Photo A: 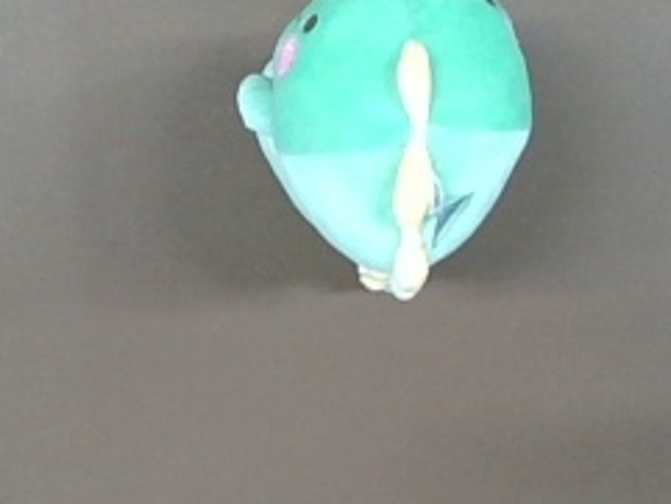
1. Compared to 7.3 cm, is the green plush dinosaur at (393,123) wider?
yes
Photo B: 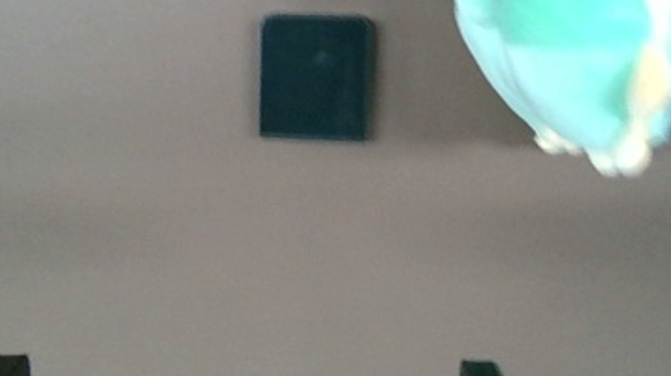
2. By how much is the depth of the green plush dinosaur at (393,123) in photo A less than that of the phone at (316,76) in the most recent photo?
8.3 cm
